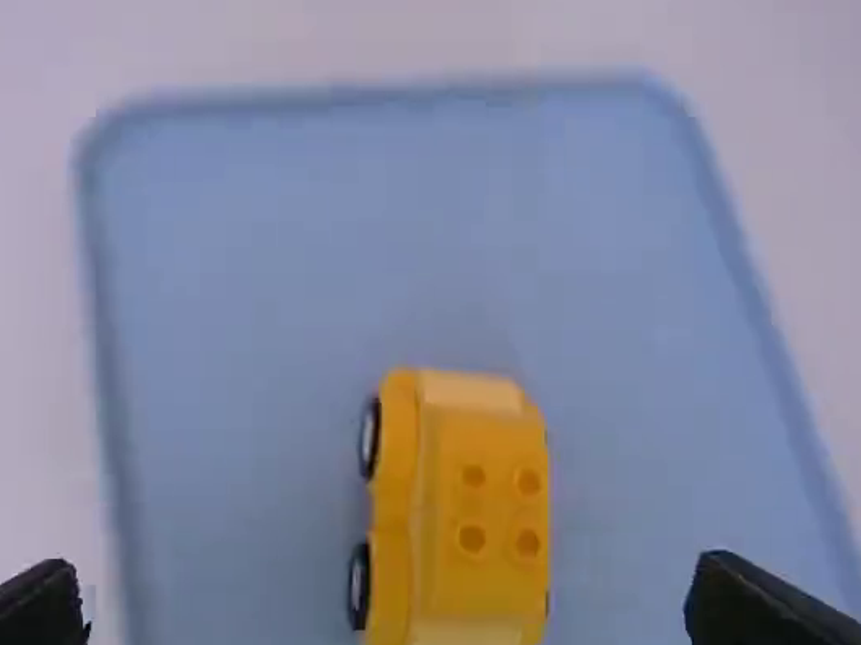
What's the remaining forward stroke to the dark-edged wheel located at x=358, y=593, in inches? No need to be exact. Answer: 3
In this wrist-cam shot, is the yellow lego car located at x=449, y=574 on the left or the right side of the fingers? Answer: right
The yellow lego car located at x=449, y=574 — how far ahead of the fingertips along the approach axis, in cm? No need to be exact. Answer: 6
